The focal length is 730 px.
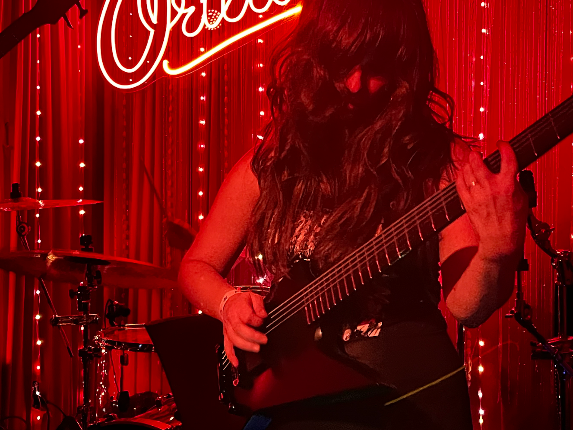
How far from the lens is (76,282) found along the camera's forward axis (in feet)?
10.5

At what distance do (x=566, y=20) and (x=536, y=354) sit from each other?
175 cm

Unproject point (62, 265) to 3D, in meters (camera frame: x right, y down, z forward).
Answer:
(-0.88, 0.20, 2.97)

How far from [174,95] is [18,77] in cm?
79

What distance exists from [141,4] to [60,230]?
126cm

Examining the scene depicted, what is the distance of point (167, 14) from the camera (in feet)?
12.4

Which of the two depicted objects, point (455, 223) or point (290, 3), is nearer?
point (455, 223)

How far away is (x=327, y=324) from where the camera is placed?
4.48 feet

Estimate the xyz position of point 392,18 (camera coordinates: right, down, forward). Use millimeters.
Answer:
(225, -416, 1544)

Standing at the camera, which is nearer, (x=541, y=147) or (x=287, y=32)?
(x=541, y=147)

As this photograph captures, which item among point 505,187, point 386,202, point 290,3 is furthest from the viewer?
point 290,3

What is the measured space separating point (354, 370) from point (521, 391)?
2523 mm

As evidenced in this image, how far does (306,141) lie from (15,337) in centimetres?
285

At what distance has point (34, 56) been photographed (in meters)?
3.88

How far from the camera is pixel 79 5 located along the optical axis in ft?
8.67

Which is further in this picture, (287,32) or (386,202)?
(287,32)

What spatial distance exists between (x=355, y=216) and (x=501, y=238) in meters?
0.32

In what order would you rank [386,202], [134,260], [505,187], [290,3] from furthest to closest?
1. [290,3]
2. [134,260]
3. [386,202]
4. [505,187]

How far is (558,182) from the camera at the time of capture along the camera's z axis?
3.45 metres

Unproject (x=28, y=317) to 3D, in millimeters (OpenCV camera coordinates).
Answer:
(-1345, 535, 3934)

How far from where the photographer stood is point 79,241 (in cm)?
383

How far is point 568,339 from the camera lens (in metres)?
2.55

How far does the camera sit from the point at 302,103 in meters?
1.64
